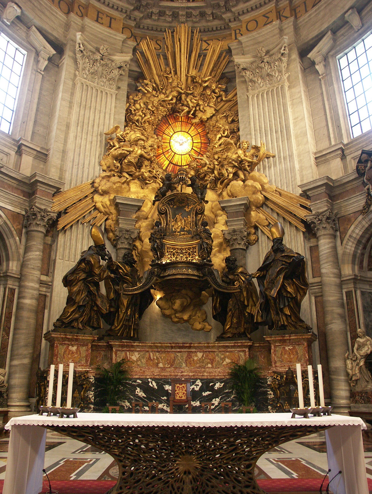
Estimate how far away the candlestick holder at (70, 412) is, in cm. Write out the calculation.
Opposite edges: (58, 410), (79, 410)
True span ≈ 21.6 cm
Span in pixels = 79 - 58 = 21 px
Focal length ≈ 400 px
Depth = focal length × true span / span in pixels = 400 × 21.6 / 21 = 411.4 cm
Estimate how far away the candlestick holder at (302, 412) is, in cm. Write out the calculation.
Opposite edges: (290, 410), (312, 408)
True span ≈ 22.6 cm
Span in pixels = √((312 - 290)² + (410 - 408)²) = 22 px
Depth = focal length × true span / span in pixels = 400 × 22.6 / 22 = 410.9 cm
